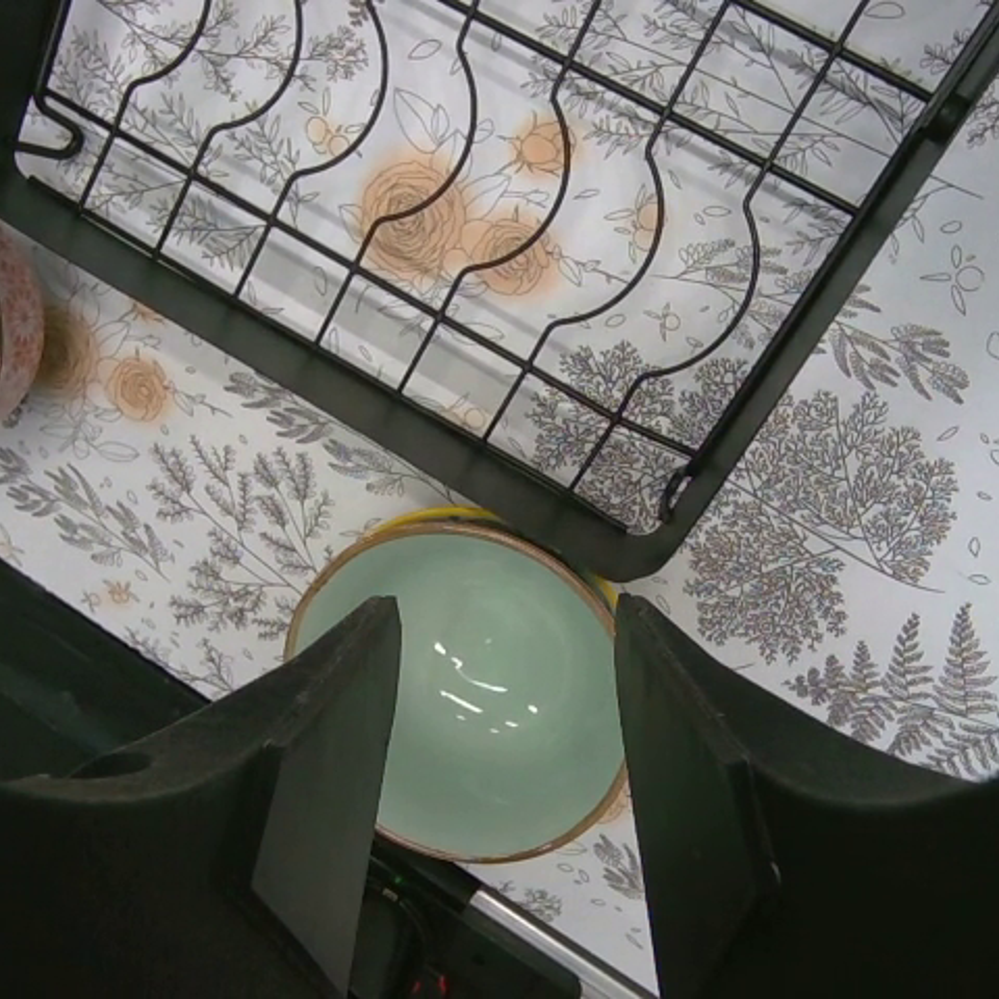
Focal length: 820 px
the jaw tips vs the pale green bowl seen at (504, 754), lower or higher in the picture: Higher.
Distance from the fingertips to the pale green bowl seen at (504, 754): 0.161 m.
